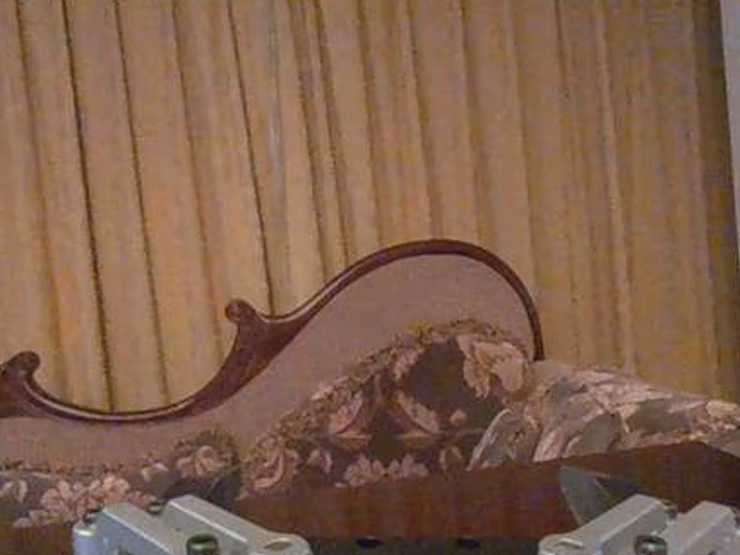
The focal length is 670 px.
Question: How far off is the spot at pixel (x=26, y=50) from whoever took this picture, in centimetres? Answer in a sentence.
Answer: The distance between the lens and the spot at pixel (x=26, y=50) is 221.1 cm.

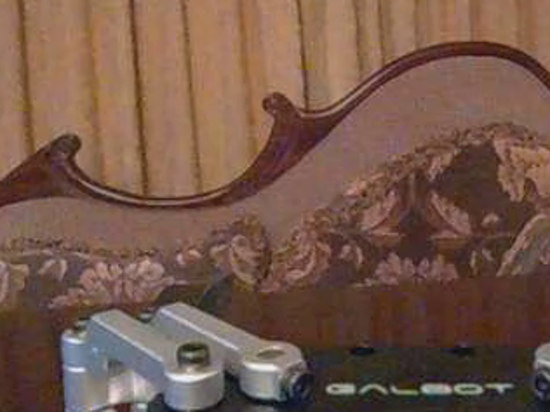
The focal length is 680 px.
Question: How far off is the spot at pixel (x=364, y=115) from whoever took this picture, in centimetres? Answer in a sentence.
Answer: The distance between the lens and the spot at pixel (x=364, y=115) is 179.0 cm.

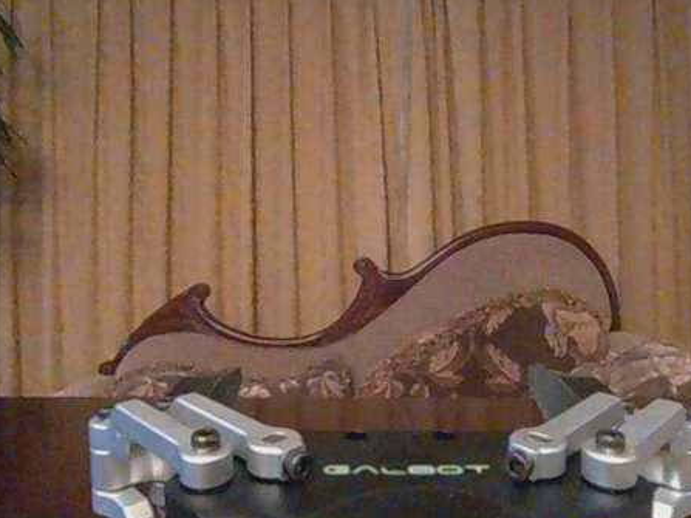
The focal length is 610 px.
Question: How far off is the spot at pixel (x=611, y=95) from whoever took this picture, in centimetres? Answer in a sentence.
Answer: The distance between the lens and the spot at pixel (x=611, y=95) is 244.6 cm.

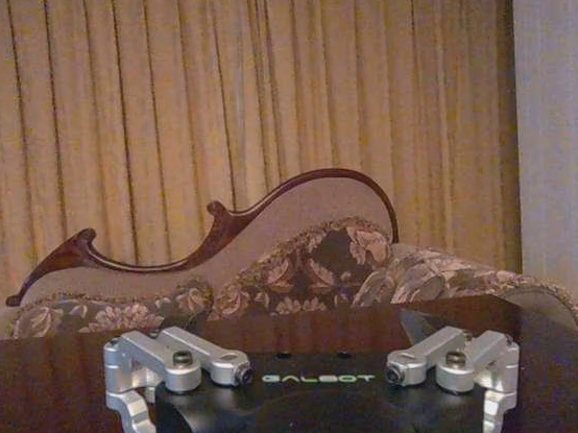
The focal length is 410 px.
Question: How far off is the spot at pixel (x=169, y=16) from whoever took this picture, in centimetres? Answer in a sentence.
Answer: The distance between the lens and the spot at pixel (x=169, y=16) is 222.1 cm.

